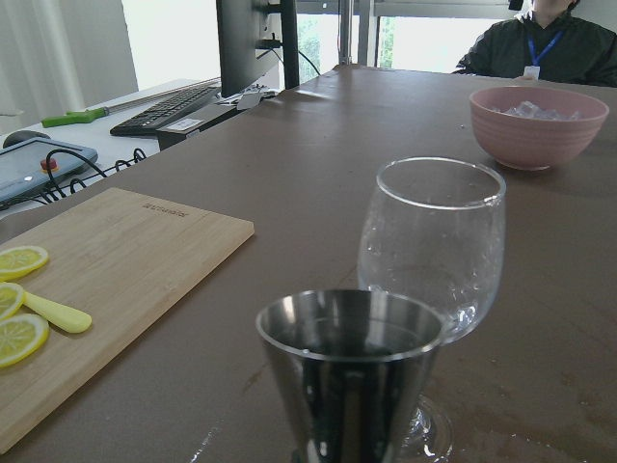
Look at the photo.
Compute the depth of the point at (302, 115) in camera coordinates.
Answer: about 976 mm
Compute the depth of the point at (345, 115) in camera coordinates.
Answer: about 971 mm
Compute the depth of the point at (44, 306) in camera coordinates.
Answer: about 406 mm
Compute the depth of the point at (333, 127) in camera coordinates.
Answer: about 903 mm
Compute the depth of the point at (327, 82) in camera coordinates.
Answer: about 1234 mm
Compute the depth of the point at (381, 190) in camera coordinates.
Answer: about 225 mm
